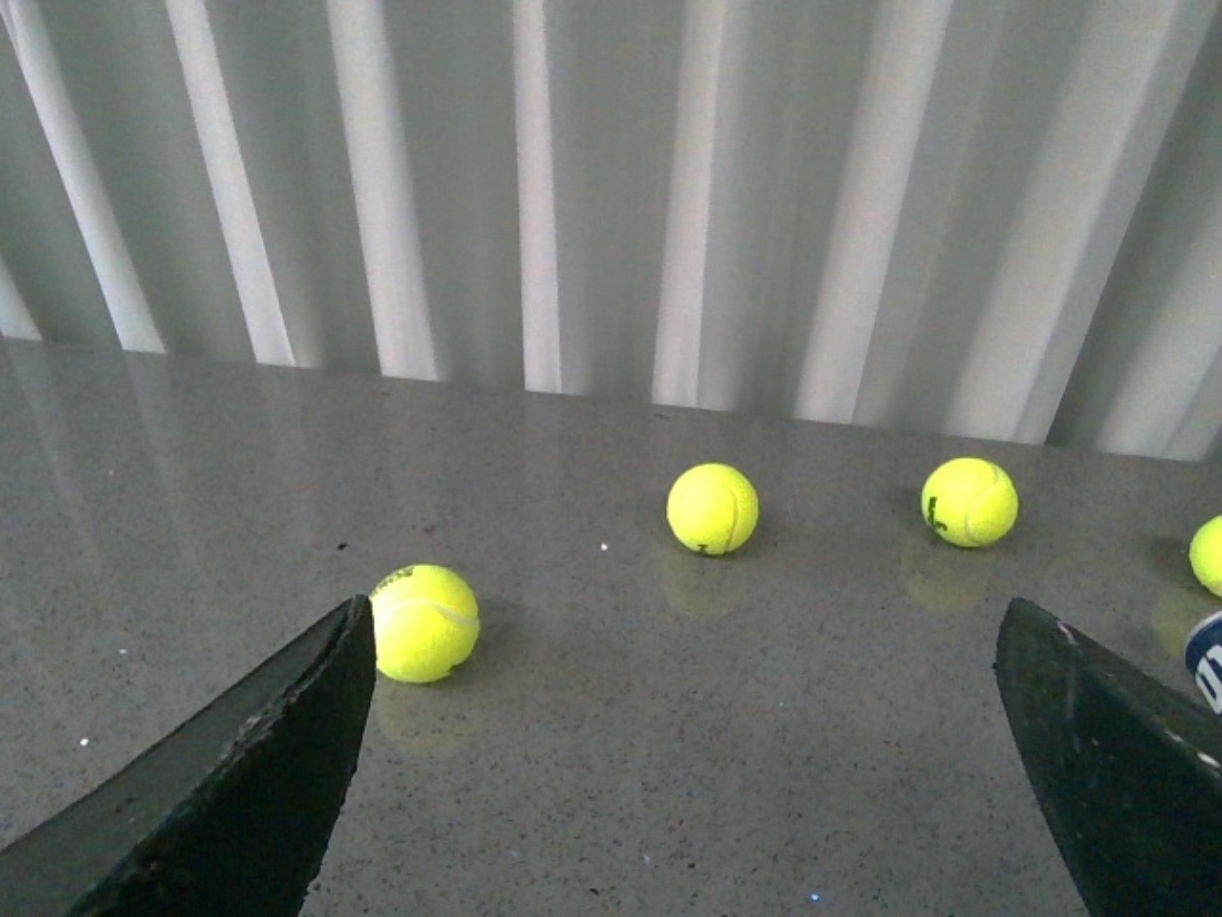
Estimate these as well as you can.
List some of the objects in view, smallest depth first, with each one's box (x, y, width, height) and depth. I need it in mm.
1. yellow tennis ball: [370, 565, 109, 119], 417 mm
2. dark blue can: [1186, 609, 36, 105], 460 mm
3. yellow tennis ball: [666, 462, 94, 94], 530 mm
4. yellow tennis ball: [1190, 516, 32, 80], 543 mm
5. yellow tennis ball: [920, 457, 100, 91], 557 mm

